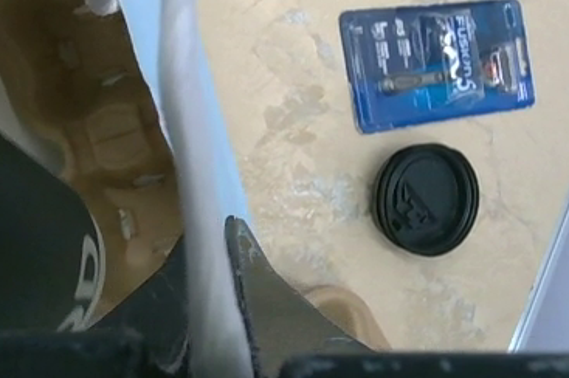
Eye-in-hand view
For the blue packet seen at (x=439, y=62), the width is 9.9 centimetres.
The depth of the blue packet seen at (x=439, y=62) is 53.2 centimetres.
